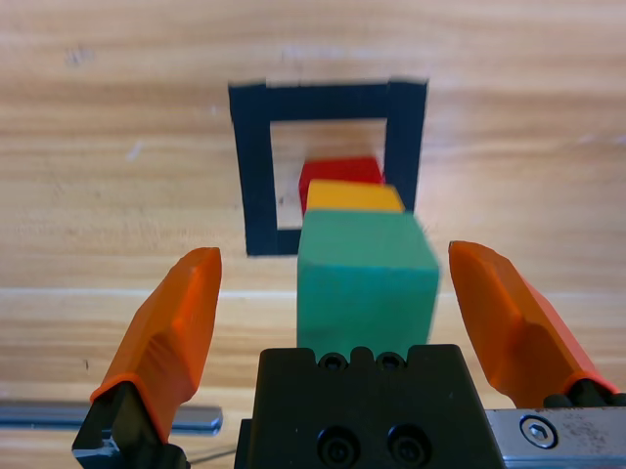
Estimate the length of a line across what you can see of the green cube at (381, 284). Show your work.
True size ≈ 3.9 cm
Endpoints: (297, 284), (437, 284)
Size in pixels = 437 - 297 = 140 px
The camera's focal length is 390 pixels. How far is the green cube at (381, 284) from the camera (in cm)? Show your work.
Depth = focal length × true size / size in pixels = 390 × 3.9 / 140 = 10.9 cm
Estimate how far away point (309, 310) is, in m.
0.115
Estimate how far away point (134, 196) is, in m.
0.231
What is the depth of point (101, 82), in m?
0.203
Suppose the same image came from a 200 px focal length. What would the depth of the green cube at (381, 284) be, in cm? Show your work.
Depth = focal length × true size / size in pixels = 200 × 3.9 / 140 = 5.6 cm
